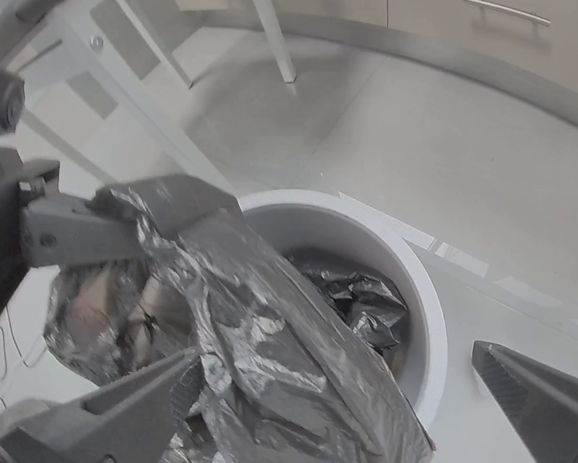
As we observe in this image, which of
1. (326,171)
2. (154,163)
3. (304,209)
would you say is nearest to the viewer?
(304,209)

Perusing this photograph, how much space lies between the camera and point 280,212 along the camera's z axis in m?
0.23

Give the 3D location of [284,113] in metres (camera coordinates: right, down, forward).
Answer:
(-0.015, -0.270, 0.594)

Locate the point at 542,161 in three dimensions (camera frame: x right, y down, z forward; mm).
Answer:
(485, -132, 374)

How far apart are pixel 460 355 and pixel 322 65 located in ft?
2.31

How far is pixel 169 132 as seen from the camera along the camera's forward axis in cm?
31.6

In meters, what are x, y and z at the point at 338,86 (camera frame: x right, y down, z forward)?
(0.110, -0.341, 0.582)

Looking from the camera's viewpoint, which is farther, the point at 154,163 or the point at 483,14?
the point at 154,163

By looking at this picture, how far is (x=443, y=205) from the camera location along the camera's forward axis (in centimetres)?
41.4

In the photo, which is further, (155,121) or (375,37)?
(375,37)

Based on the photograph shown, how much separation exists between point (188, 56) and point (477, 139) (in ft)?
3.08

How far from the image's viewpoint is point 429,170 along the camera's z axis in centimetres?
44.4

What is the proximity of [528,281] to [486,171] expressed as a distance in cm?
21.4

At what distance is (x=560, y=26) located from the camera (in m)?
0.22

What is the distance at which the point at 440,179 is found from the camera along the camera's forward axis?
432mm

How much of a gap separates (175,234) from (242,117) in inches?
23.35

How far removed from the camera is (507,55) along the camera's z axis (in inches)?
13.23

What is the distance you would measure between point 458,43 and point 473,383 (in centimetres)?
60.4

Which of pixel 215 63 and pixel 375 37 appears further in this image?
pixel 215 63

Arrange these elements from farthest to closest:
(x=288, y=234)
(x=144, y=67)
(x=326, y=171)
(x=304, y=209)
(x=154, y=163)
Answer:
(x=144, y=67)
(x=154, y=163)
(x=326, y=171)
(x=288, y=234)
(x=304, y=209)

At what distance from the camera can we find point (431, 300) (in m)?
0.16

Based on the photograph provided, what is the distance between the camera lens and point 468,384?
314 mm

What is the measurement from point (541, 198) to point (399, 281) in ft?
1.35
